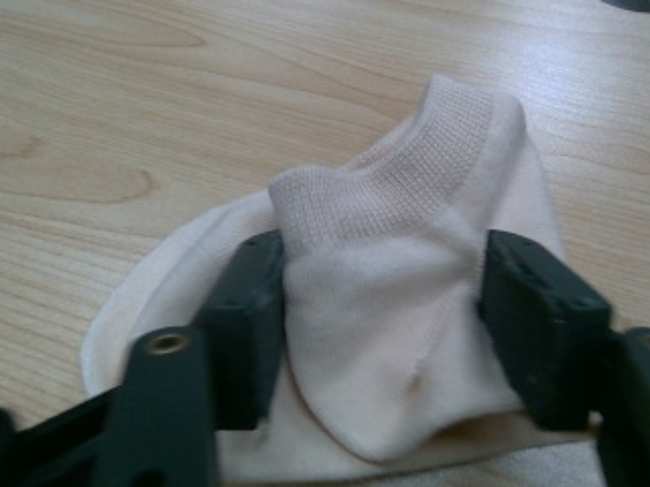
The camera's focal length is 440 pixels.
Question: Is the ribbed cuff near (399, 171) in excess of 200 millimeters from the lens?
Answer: No.

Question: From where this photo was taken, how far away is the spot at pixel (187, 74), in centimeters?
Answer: Depth: 15.6 centimeters.

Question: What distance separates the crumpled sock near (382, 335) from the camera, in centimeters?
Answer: Around 8.2 centimeters.

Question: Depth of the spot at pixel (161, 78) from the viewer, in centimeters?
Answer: I'd say 15.5 centimeters.

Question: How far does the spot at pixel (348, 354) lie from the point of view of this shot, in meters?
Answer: Depth: 0.081 meters.

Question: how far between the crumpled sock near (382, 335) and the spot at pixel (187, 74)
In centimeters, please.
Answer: ~12.1 centimeters

